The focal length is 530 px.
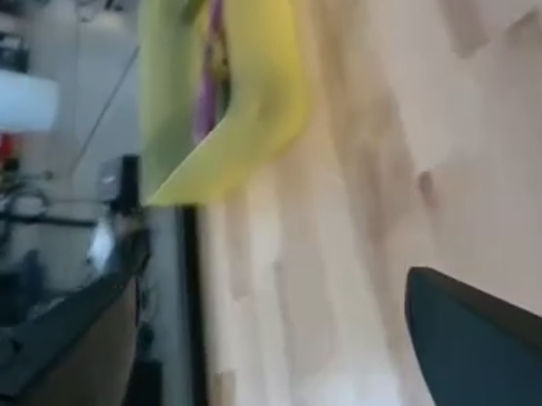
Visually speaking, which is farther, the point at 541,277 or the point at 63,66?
the point at 63,66

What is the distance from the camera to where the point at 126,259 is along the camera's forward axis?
345.2cm

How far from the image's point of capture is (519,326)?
8.2cm

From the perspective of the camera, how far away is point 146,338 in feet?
10.202

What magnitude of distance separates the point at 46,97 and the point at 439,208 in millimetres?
4996

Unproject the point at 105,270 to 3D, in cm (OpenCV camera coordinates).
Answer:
(-113.8, 46.5, 355.8)

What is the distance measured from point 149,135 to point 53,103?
4707mm

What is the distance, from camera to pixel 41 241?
3.970 metres

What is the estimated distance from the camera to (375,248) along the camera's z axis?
1.036 feet

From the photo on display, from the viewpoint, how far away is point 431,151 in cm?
28.8

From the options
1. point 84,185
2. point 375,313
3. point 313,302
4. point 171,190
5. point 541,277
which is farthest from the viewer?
point 84,185

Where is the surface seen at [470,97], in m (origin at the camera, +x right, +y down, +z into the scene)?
(0.098, -0.053, 0.271)

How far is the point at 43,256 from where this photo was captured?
12.864 feet

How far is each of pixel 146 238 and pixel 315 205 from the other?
3082 millimetres

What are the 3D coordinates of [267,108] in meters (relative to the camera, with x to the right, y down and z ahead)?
(-0.003, -0.065, 0.369)

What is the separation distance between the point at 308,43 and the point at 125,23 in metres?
4.275

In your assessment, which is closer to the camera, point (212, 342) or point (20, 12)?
point (212, 342)

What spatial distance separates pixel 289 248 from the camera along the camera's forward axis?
0.390m

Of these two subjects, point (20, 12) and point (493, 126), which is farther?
point (20, 12)

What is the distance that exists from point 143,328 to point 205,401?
2.855 meters

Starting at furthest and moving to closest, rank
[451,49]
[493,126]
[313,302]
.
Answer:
[313,302] → [451,49] → [493,126]

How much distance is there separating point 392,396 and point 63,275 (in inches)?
159.53

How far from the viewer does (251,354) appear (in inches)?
16.44
